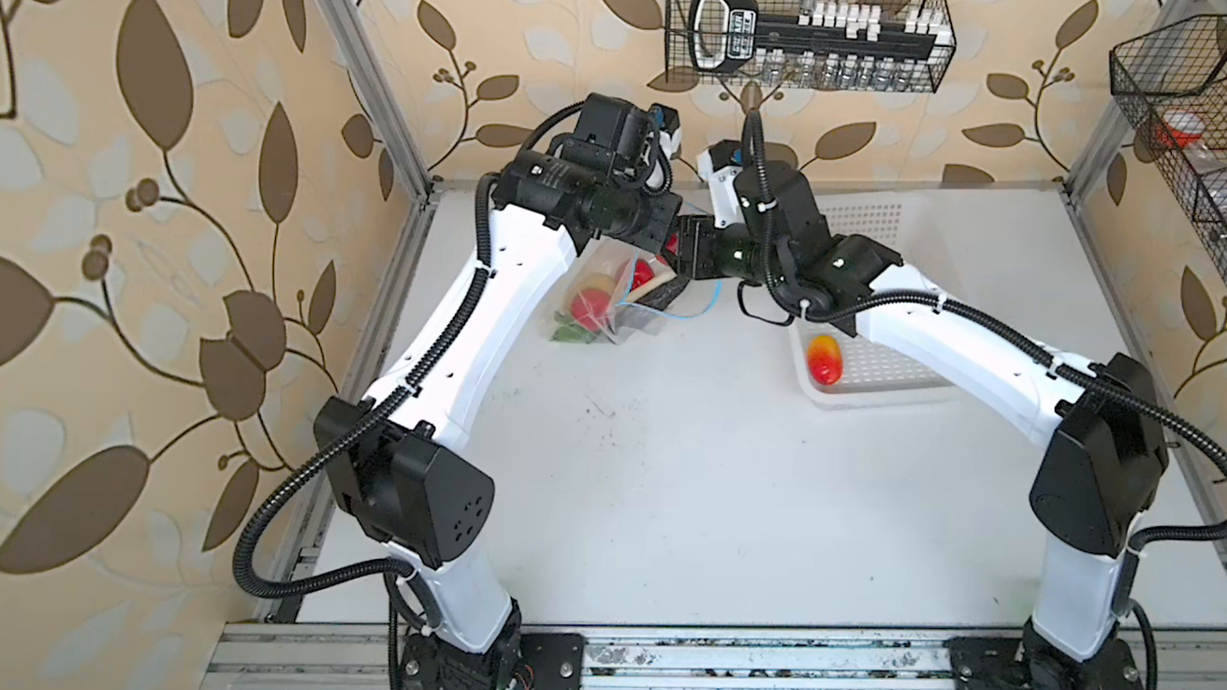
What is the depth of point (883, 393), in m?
0.869
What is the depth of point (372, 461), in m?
0.499
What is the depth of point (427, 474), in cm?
42.7
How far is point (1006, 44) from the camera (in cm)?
104.0
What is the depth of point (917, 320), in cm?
55.6
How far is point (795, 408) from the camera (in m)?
0.953
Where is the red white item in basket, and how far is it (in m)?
(1183, 127), 0.818 m
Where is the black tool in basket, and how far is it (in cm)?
(826, 46), 84.4 cm
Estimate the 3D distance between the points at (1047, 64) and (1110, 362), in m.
0.729
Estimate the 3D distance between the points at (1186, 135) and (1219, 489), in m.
0.486
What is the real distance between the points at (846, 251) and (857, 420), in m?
0.390
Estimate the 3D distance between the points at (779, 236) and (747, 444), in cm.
40.7
